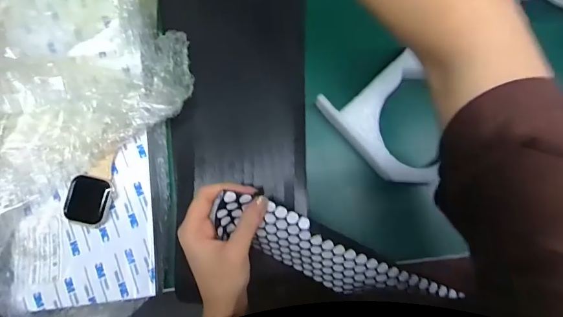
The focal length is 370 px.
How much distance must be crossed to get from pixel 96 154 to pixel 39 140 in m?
0.048

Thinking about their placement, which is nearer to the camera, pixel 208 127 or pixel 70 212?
pixel 70 212

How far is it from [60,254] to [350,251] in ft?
0.825

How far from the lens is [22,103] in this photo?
30.4 centimetres

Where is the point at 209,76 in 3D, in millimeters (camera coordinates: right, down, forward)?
(-74, -84, 375)

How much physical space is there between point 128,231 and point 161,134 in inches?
3.70

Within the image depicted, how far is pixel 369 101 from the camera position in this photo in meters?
0.338

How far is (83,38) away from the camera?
13.32 inches

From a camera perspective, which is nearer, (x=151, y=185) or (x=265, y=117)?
(x=151, y=185)

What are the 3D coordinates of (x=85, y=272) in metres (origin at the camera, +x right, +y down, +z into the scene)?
(-0.169, 0.098, 0.316)

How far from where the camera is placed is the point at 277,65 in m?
0.375

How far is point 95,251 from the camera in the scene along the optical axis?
320mm

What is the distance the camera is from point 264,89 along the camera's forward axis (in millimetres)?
370

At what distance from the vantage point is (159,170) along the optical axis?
346 millimetres

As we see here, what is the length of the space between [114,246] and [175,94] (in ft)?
0.469

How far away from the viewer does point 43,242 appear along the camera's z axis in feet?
1.050

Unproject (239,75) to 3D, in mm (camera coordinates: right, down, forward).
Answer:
(-44, -86, 378)

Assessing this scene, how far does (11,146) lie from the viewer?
0.308 meters

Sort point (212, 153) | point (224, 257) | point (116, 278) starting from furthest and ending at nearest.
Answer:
point (212, 153)
point (116, 278)
point (224, 257)

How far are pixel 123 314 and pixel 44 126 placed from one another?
185 millimetres

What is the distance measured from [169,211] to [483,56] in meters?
0.293

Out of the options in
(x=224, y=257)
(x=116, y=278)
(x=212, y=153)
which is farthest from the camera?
(x=212, y=153)

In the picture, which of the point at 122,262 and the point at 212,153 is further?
the point at 212,153
